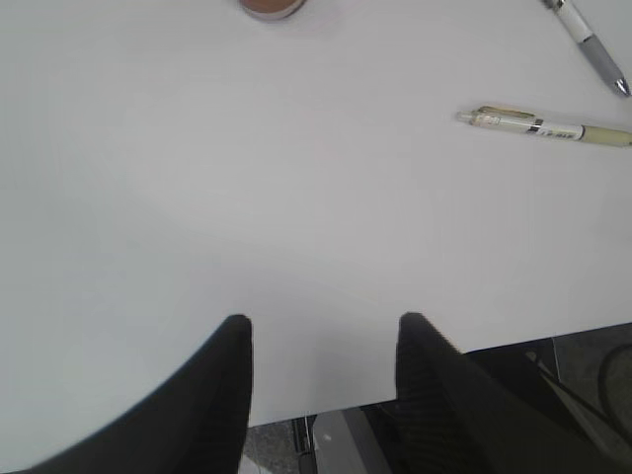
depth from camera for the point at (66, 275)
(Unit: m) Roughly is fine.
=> 0.34 metres
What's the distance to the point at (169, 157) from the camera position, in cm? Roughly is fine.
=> 34 centimetres
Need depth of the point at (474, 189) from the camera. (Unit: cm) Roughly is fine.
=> 37 centimetres
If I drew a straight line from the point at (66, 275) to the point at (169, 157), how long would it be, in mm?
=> 106 millimetres
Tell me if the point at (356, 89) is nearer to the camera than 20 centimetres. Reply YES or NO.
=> NO
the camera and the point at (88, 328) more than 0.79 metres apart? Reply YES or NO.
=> NO
